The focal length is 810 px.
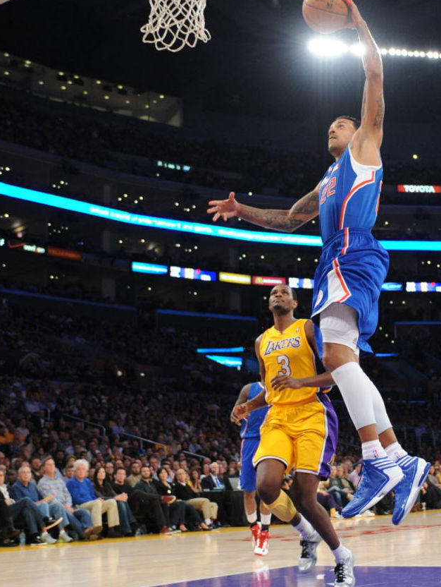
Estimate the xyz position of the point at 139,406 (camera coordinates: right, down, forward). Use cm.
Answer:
(-257, 357, 2588)

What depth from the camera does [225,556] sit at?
8580 mm

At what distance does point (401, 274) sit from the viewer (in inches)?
1796

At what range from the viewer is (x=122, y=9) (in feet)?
111

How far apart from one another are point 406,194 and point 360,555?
132 ft

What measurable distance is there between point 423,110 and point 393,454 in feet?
157

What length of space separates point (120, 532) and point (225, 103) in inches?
1481

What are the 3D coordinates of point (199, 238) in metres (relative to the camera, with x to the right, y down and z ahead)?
(-1.10, -2.90, 42.87)

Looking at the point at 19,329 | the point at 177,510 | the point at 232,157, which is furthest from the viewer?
the point at 232,157

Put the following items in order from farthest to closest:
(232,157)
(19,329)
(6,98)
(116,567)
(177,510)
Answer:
1. (232,157)
2. (6,98)
3. (19,329)
4. (177,510)
5. (116,567)

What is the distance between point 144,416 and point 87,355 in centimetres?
823

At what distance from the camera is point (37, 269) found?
1525 inches

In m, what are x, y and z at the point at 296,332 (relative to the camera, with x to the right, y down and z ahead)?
(0.60, 0.31, 6.42)

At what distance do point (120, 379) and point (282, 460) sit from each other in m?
23.9

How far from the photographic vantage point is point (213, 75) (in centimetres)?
4335

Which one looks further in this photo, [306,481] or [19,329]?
[19,329]

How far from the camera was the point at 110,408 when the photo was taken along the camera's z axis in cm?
2408

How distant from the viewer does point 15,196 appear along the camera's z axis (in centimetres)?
3378

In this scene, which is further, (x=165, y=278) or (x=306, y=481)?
(x=165, y=278)

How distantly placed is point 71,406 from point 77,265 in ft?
58.2

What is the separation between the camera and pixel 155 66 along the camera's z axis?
4242 cm

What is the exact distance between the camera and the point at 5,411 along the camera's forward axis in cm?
2003

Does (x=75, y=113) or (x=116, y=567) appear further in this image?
(x=75, y=113)
